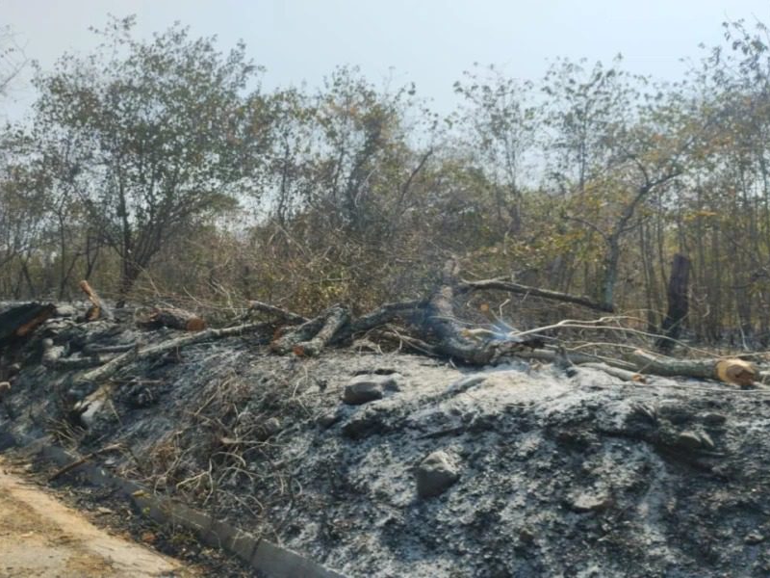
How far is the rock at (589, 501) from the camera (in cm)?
368.0
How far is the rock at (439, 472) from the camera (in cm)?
425.0
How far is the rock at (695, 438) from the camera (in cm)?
371.7
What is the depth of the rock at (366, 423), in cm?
503.5
